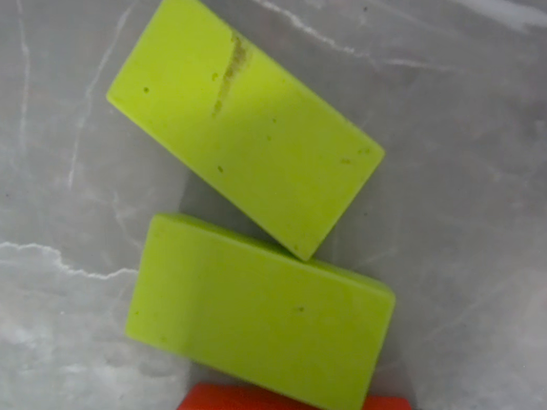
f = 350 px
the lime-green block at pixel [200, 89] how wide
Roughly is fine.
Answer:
0.03 metres.
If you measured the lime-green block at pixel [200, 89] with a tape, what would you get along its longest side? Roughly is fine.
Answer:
0.06 metres.
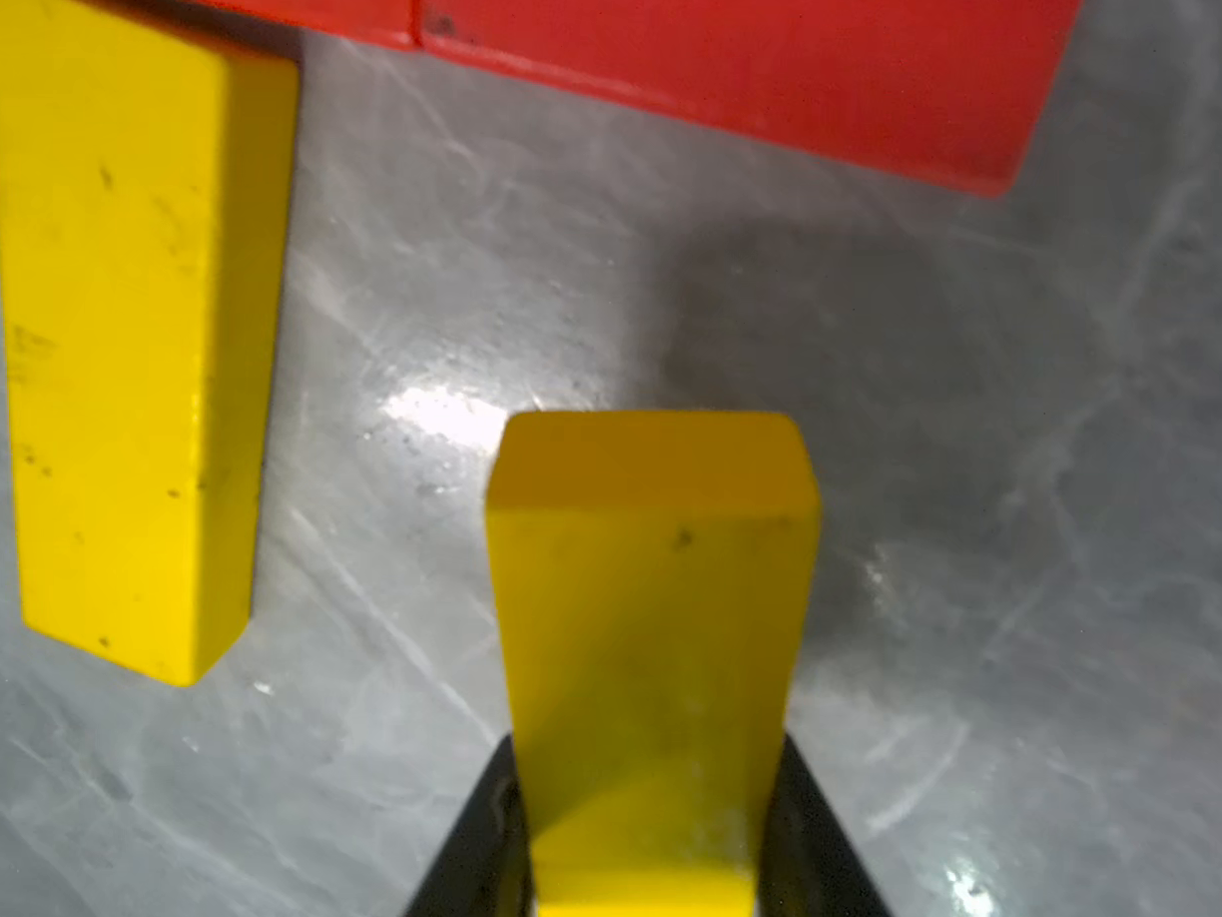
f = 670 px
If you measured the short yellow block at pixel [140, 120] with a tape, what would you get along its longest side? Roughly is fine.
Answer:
0.09 metres.
